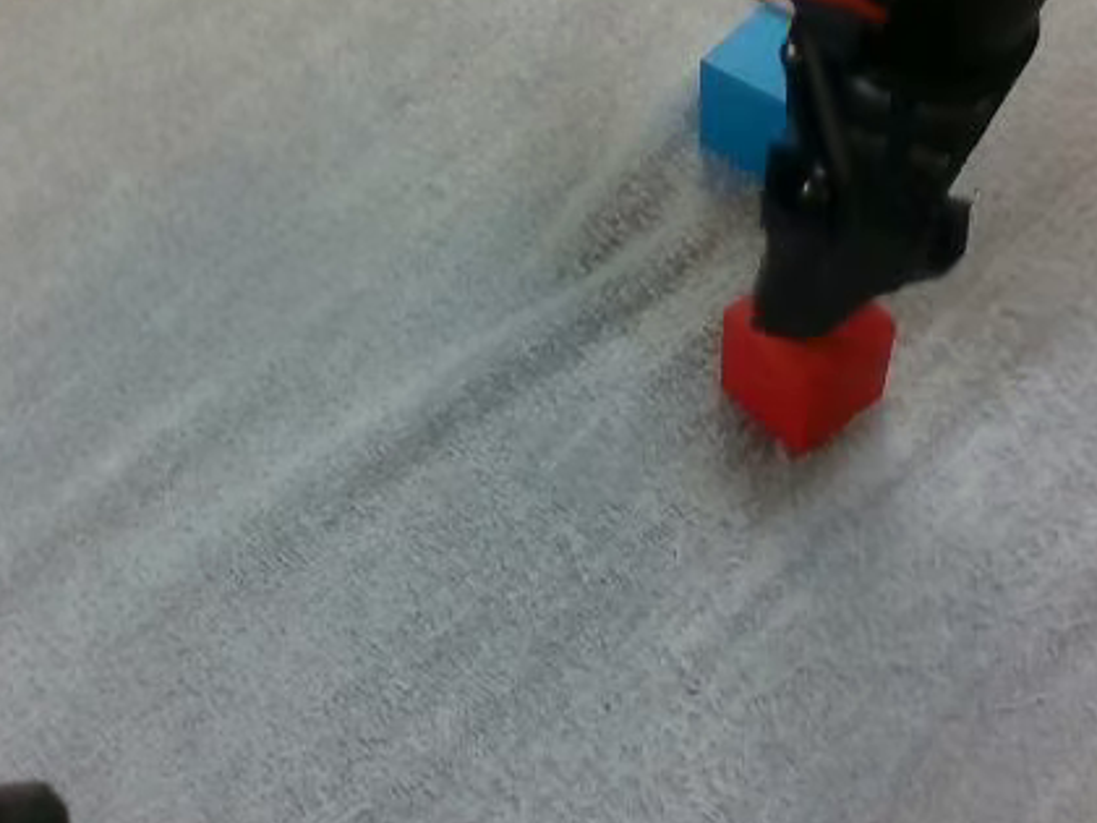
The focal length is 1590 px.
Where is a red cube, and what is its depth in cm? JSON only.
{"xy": [805, 374], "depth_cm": 49.0}
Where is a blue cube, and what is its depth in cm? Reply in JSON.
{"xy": [743, 92], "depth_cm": 57.4}
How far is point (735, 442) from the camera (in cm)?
52.3
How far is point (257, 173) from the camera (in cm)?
61.1
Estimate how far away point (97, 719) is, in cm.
47.6
